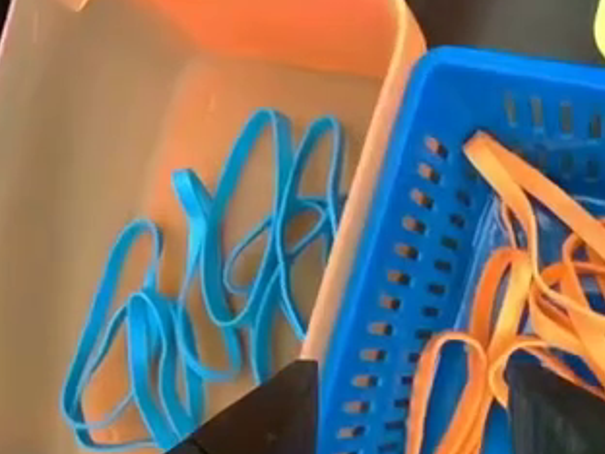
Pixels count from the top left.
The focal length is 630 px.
Estimate the camera's range to the tan-orange basket at [127, 212].
=> approx. 25.1 cm
What's the distance to the spot at [37, 94] from the camera position?
=> approx. 21.3 cm
Distance from the spot at [200, 431] to the tan-orange basket at [127, 212]?
=> approx. 18.6 cm
Estimate the camera's range to the spot at [225, 307].
=> approx. 22.3 cm
More than 50 cm between the camera and the spot at [86, 406]? Answer yes or no.
=> no
Less than 10 cm from the camera: is that where the spot at [334, 51] is? Answer yes or no.
=> no
